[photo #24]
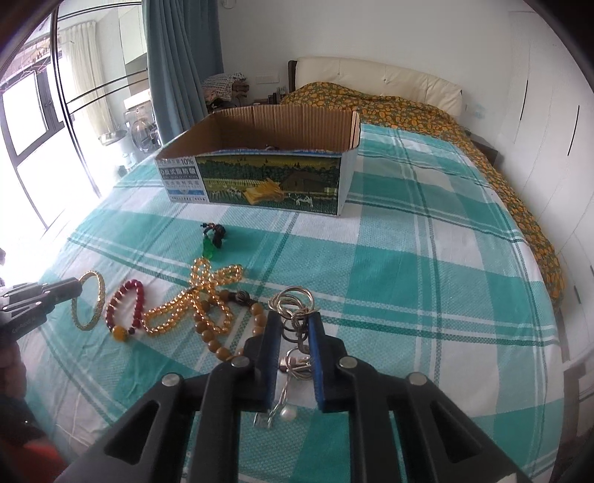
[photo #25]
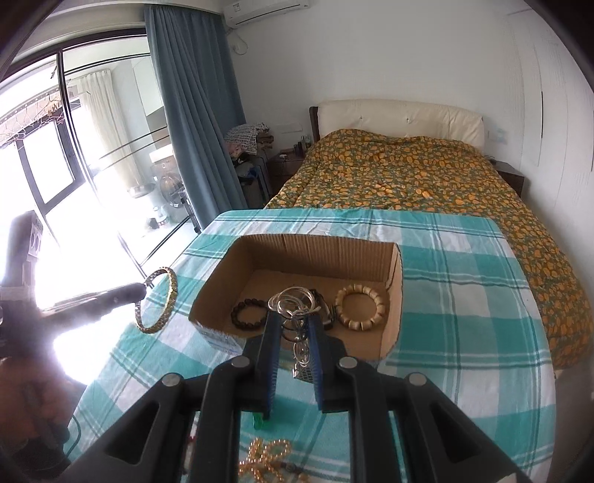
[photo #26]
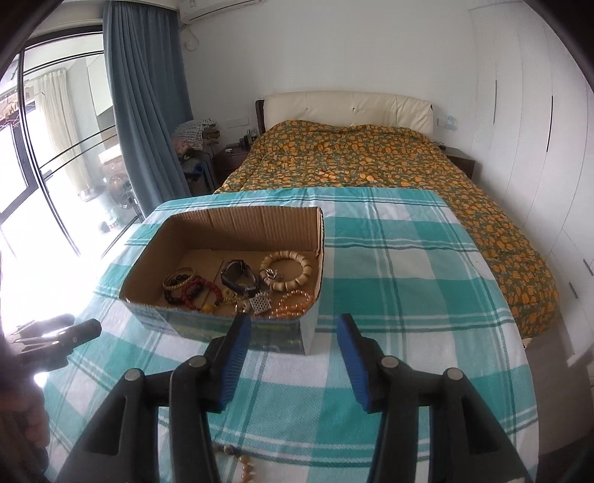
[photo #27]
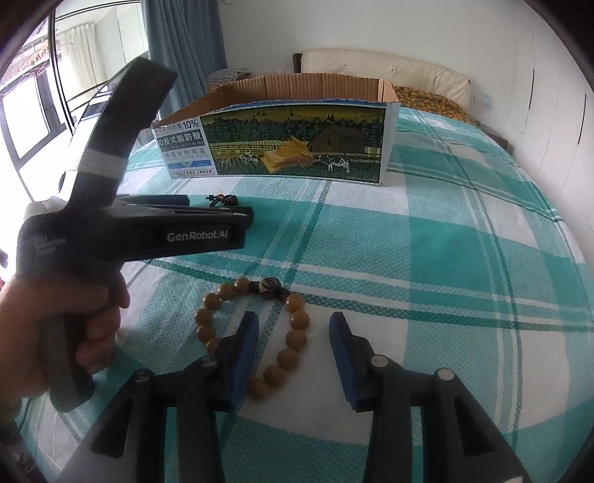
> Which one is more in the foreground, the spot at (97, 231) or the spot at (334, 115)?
Should be the spot at (97, 231).
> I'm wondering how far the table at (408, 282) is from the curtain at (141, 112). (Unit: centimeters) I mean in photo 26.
Roughly 192.0 centimeters.
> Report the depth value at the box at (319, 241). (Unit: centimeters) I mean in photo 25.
38.2 centimeters.
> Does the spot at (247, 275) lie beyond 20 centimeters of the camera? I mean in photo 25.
Yes.
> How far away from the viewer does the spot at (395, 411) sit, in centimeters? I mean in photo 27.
5.1 centimeters, roughly.
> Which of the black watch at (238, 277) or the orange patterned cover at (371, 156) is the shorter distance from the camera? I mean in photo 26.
The black watch is in front.
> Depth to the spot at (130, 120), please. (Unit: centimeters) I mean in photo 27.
It's about 6.6 centimeters away.
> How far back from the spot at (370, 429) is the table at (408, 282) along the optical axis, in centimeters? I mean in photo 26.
Roughly 14.3 centimeters.
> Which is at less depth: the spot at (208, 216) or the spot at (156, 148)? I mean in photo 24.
That's the spot at (208, 216).
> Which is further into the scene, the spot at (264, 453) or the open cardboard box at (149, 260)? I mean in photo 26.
The open cardboard box at (149, 260) is the farther one.
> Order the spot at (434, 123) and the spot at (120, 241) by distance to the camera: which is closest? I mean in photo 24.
The spot at (120, 241) is closest.
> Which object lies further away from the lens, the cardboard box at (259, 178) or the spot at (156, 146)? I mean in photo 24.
That's the spot at (156, 146).
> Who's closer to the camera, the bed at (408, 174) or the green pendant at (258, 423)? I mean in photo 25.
The green pendant sits closer.
